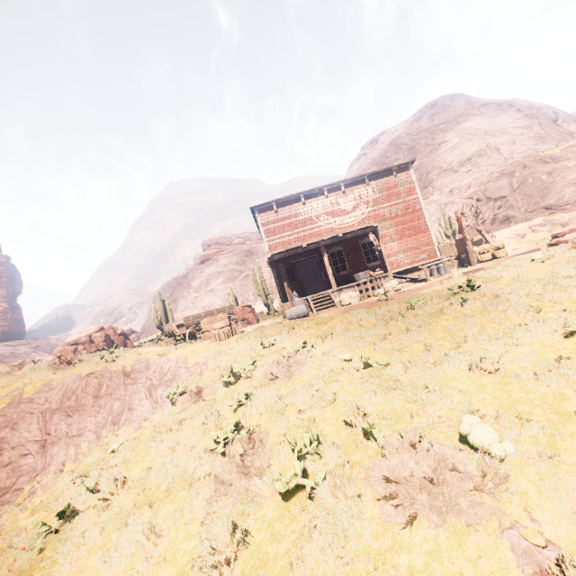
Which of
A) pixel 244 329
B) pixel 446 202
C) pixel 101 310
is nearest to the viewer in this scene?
pixel 244 329

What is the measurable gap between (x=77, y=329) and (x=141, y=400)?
74500 millimetres

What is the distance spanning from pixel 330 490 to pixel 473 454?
1914mm

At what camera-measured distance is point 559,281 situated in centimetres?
741

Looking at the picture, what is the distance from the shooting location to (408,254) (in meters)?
17.6

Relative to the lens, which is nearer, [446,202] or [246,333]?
[246,333]

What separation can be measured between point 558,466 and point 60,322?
3610 inches

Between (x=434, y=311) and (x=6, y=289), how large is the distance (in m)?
78.8

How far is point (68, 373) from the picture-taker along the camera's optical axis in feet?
35.3

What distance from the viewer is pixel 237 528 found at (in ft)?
14.0

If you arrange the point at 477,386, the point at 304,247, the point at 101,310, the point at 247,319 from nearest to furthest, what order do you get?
the point at 477,386, the point at 304,247, the point at 247,319, the point at 101,310

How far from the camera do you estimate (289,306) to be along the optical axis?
14539mm

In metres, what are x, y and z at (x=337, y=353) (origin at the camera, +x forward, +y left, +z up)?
(8.35, -1.45, -1.89)

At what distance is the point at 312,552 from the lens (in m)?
3.47

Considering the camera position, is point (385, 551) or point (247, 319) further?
point (247, 319)

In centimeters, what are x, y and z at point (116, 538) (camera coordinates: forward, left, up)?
(504, 300, -439)

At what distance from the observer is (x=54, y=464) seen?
795cm

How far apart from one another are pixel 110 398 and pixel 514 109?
62039 mm

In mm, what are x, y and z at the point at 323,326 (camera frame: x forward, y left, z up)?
(10844, -1339, -1440)

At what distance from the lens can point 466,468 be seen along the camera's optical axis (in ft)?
11.9

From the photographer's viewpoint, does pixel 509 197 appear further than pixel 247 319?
Yes

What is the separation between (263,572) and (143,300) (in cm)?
7487

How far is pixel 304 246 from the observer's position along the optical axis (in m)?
15.2
